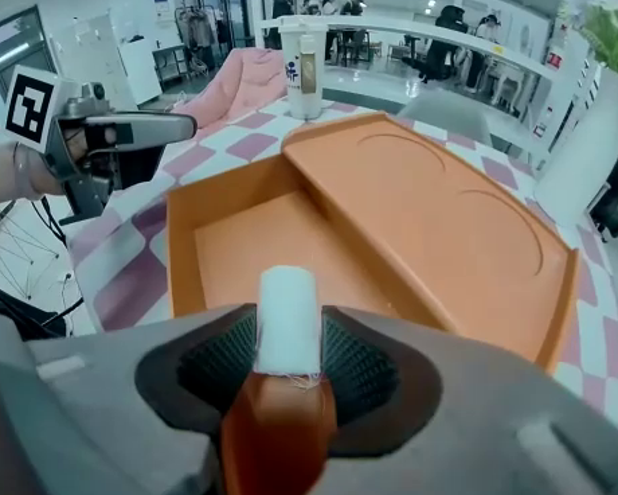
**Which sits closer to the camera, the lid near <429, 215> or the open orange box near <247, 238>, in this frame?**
the lid

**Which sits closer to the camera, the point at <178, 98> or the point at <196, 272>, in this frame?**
the point at <196, 272>

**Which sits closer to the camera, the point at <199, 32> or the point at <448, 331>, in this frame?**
the point at <448, 331>

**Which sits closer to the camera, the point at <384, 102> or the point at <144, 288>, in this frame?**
the point at <144, 288>

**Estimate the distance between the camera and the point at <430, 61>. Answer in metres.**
around 1.452 m

